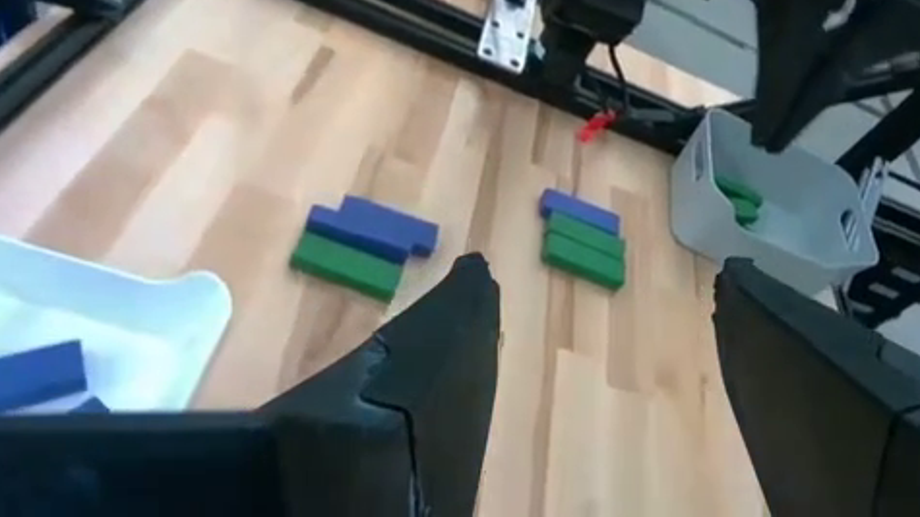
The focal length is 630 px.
Suppose a check flags an error unless the dark blue block at (0,384) sits left of the gripper from the camera's view. Would the check pass? yes
Using only one horizontal arrow key, which one, left or right, walks a crosshair from the dark blue block at (0,384) onto the green block at (324,258)? right
